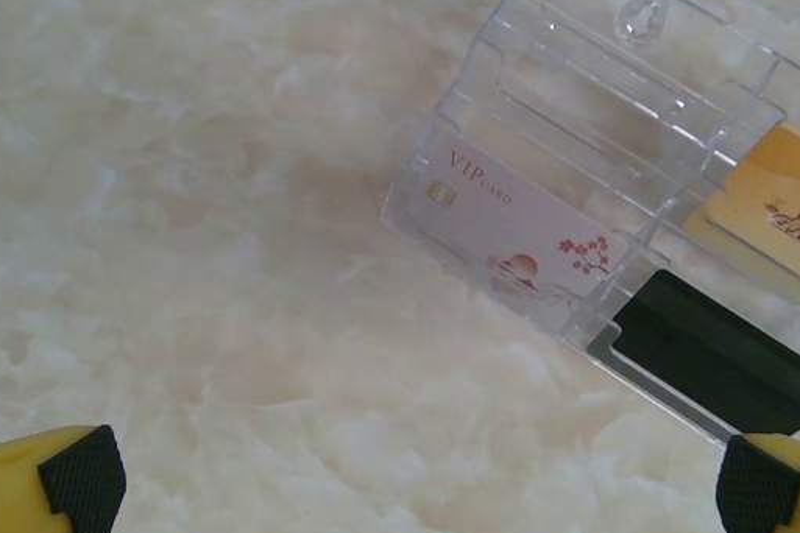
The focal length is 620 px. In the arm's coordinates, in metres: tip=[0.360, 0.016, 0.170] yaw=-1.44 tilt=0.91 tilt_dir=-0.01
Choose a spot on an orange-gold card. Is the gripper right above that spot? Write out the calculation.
Orange-gold card: at (797, 204)
Going straight down, the gripper lands at: (345, 498)
Gap right in the image ≈ 0.154 m
Gap up in the image ≈ 0.098 m
Image right, in the arm's axes = (cos(yaw), sin(yaw)) = (cos(-1.44), sin(-1.44)) = (0.130, -0.991)
Image up, in the arm's axes = (-sin(yaw), cos(yaw)) = (0.991, 0.130)
Move = gap right × image right + gap up × image up = 0.154 × (0.130, -0.991) + 0.098 × (0.991, 0.130) = (0.117, -0.140) m
Target = tip + move = (0.360, 0.016) + (0.117, -0.140) = (0.477, -0.124) m
Length of the move = √(0.117² + (-0.140)²) = 0.182 m
Lined up (within 0.02 m)? 0.182 ≥ 0.02, so no
